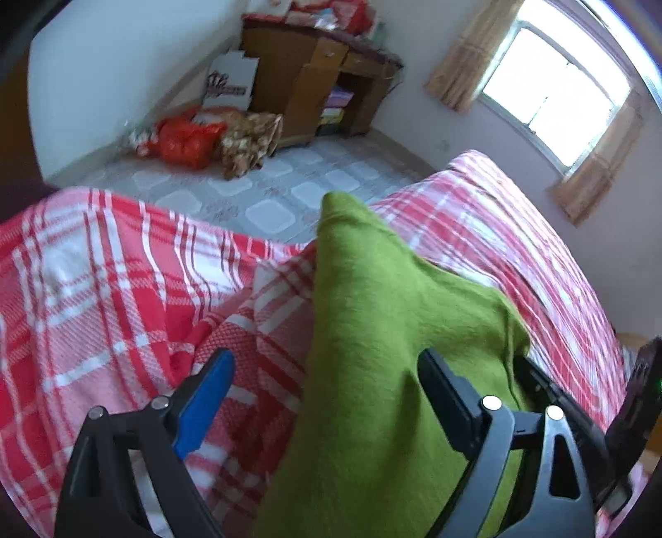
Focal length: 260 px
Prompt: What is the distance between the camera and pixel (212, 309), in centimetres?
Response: 19.2 centimetres

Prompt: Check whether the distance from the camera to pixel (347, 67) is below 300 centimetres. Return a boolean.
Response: true

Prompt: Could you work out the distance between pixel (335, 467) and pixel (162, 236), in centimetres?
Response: 21.3 centimetres

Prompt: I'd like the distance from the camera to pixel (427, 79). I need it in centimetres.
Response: 138.4 centimetres

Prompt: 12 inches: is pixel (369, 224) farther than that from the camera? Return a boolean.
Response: false

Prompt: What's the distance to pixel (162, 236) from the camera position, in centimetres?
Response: 18.7 centimetres

